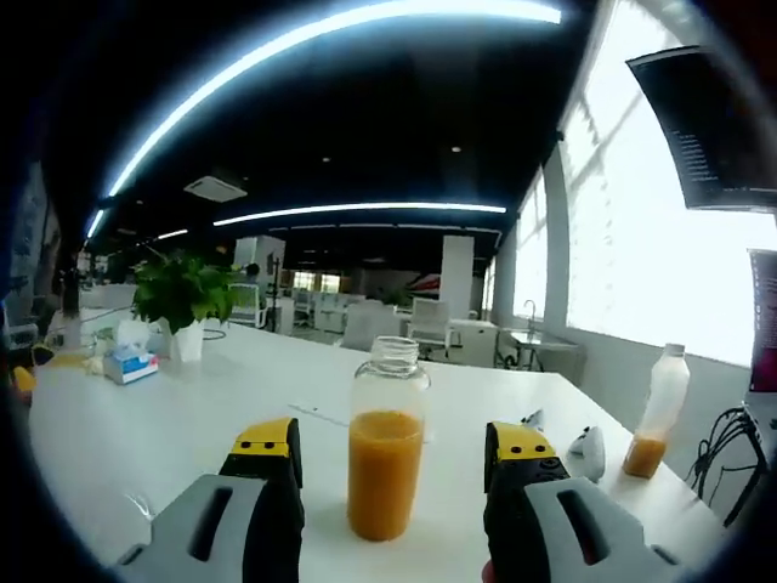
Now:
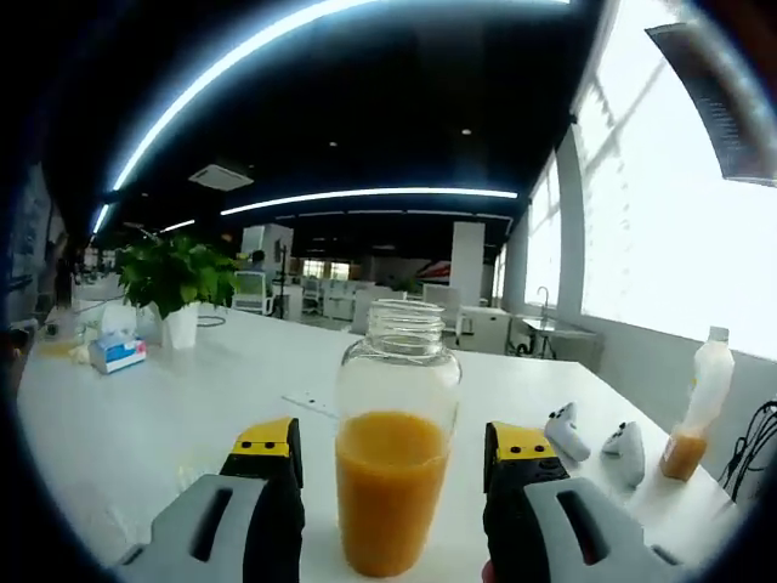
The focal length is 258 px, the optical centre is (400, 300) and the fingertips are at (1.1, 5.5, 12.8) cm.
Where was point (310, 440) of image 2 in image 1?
[310, 446]
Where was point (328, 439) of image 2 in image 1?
[333, 444]
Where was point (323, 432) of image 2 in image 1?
[326, 440]
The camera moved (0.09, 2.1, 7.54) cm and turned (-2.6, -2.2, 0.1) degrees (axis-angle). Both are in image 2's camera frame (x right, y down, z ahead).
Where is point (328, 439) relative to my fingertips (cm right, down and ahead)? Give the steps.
Same point in image 1: (333, 444)
Lens distortion: too large to triangulate
Estimated depth ≈ 31.0 cm
Right of the camera ≈ -9.9 cm
Down from the camera ≈ 19.2 cm
Offset = (right, down, depth) − fingertips = (-9.9, 19.2, 31.0) − (1.1, 5.5, 12.8) = (-11.0, 13.7, 18.2) cm
Between the fingers? no
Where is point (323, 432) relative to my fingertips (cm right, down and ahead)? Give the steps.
Same point in image 1: (326, 440)
Lens distortion: large, but it mostly cancels out here
Without the rotation = (326, 440) rotated by (2.6, 2.2, -0.1) degrees = (338, 424)
Disparity in x = 338 − 323 = 15 px
Pixels from centre = 338 − 400 = -62 px
Depth = (focal length × move right − pixels from centre × move ahead) ÷ disparity = (258 × 0.09 − (-62) × 7.54) ÷ 15 = (23.22 − (-467.48)) ÷ 15 = 490.7 ÷ 15 = 32.7 cm
Right of the camera ≈ -11.1 cm
Down from the camera ≈ 19.3 cm
Offset = (right, down, depth) − fingertips = (-11.1, 19.3, 32.7) − (1.1, 5.5, 12.8) = (-12.2, 13.8, 19.9) cm
Between the fingers? no
